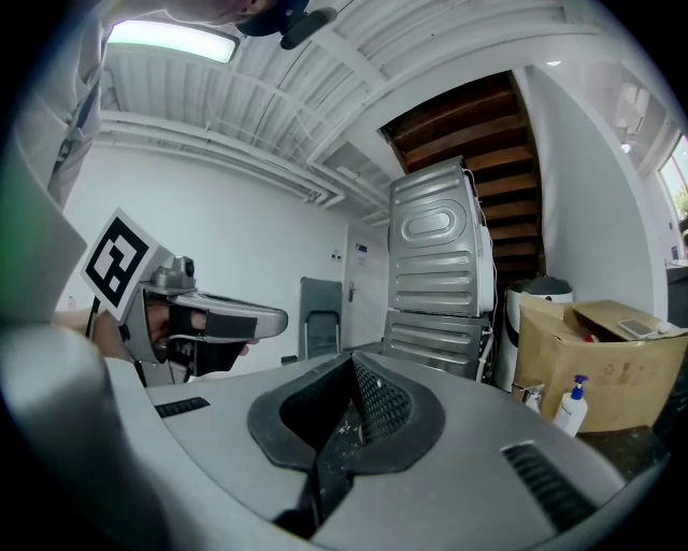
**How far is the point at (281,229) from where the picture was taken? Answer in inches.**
Approximately 74.6 in.

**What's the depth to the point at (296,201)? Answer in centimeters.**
Approximately 204.7 cm.

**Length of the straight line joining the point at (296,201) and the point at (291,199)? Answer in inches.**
Approximately 2.6 in.

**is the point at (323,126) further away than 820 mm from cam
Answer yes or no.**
Yes.

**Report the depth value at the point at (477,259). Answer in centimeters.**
Approximately 59.9 cm.

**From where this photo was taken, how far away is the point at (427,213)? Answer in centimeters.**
Approximately 78.3 cm.

